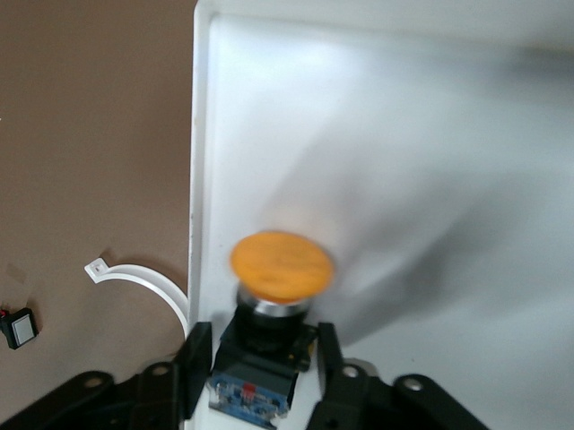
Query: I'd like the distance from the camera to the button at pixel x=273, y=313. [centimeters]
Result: It's 14.2 cm away.
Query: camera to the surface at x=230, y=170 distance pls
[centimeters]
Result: Somewhere near 16.3 cm.
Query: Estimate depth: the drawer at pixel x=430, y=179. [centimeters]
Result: The depth is 14.4 cm.
